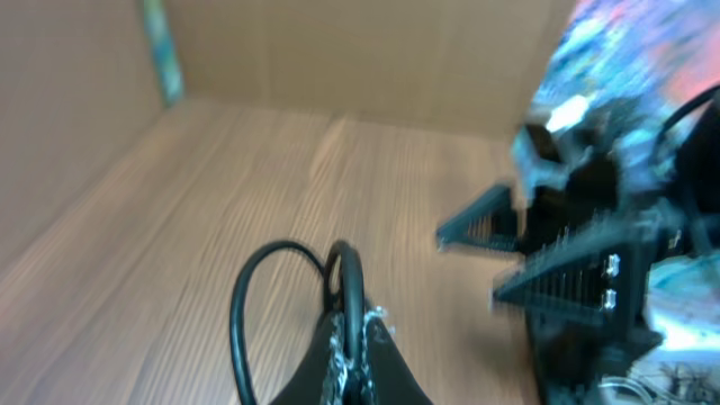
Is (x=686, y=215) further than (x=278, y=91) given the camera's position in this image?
No

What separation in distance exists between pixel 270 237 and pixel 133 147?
38.1cm

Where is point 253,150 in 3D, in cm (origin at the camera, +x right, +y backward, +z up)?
(-22.3, -76.0, 11.0)

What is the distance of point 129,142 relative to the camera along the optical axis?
741mm

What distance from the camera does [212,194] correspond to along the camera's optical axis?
0.657 metres

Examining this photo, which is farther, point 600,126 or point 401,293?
point 401,293

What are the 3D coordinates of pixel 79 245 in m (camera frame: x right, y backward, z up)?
(-0.430, -0.553, -0.065)

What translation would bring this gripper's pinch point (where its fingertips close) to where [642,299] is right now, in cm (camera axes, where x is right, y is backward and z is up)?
(15.7, -10.5, -2.0)

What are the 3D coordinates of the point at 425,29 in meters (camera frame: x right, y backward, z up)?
(0.129, -0.728, 0.346)

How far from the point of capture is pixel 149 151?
72.9 centimetres

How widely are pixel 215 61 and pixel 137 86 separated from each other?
0.173 meters

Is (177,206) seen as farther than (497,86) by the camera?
No

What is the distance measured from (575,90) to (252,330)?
800mm

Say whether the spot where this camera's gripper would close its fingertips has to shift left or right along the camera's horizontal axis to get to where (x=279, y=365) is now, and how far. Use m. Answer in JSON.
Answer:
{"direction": "left", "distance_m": 0.100}

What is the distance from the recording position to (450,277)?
0.570m

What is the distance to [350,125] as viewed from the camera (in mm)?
859

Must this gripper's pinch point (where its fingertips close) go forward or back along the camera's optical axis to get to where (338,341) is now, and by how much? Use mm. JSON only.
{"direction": "back", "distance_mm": 19}

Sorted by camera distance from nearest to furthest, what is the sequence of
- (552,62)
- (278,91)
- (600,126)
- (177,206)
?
(600,126), (177,206), (552,62), (278,91)

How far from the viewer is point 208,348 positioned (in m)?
0.459

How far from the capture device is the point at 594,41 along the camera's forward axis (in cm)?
71.9

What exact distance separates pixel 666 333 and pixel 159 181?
0.754 meters

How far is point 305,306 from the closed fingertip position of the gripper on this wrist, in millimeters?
438

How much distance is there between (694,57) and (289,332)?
914 mm

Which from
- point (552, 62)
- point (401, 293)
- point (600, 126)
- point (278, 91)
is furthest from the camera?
point (278, 91)

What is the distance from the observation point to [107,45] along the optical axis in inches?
25.70

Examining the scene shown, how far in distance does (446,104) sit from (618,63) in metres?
0.351

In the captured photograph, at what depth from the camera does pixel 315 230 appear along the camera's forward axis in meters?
0.617
